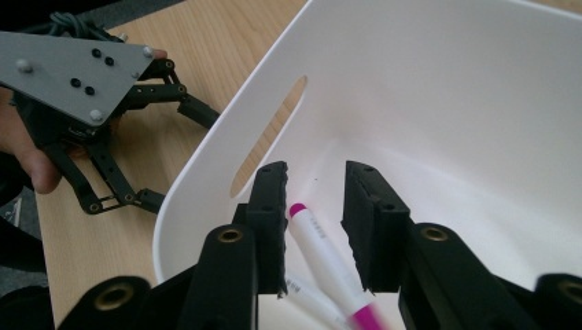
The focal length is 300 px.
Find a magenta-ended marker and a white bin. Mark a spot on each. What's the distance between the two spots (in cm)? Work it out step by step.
Magenta-ended marker: pixel (338, 285), depth ≈ 21.5 cm
White bin: pixel (441, 101), depth ≈ 20.3 cm
Gap in the image plane ≈ 14.7 cm
Depth gap = 21.5 − 20.3 = 1.2 cm
Straight-line distance = √(gap in the image plane² + depth gap²) = √(14.7² + 1.2²) = 14.7 cm
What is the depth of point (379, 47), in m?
0.188
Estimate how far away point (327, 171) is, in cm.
25.7
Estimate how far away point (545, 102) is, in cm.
16.6
